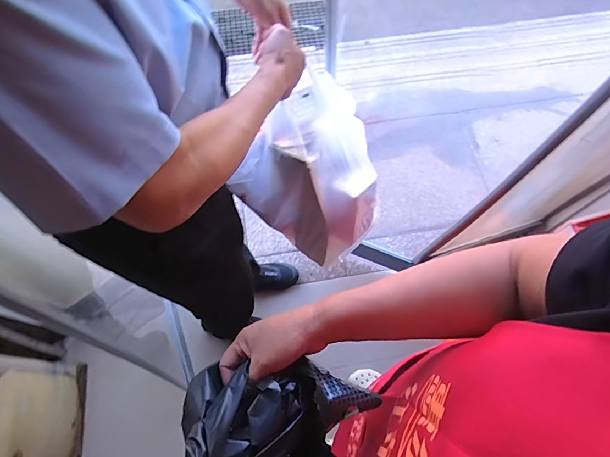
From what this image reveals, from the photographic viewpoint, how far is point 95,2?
23.1 centimetres

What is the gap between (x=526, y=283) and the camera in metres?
0.355

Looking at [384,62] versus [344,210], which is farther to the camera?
[384,62]

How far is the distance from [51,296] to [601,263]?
1436 millimetres

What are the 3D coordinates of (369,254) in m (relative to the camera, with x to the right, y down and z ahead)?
(0.249, 0.101, 1.436)

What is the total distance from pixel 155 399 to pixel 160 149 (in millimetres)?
1533

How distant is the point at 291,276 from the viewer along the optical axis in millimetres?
1488

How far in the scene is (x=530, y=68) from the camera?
1986 millimetres

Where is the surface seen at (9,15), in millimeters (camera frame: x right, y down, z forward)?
(-144, -104, 182)

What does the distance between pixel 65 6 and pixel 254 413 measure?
349 mm

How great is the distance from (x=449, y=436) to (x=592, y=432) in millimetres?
98

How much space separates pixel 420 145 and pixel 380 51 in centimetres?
95.8

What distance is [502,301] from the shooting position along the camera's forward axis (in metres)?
0.363

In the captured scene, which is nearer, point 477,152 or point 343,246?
point 343,246

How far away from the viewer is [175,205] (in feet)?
1.117

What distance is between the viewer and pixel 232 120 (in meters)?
0.413

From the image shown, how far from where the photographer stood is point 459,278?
377 mm

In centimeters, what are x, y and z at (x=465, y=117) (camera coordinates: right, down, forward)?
(82.4, -57.0, 191.4)

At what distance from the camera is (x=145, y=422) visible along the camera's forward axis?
1472 mm

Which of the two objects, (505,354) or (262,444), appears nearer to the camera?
(505,354)

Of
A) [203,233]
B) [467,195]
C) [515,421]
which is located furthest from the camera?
[467,195]

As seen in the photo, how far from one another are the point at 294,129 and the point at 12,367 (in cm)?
111.6

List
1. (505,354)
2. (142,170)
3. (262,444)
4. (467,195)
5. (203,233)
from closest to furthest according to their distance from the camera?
(505,354) → (142,170) → (262,444) → (203,233) → (467,195)
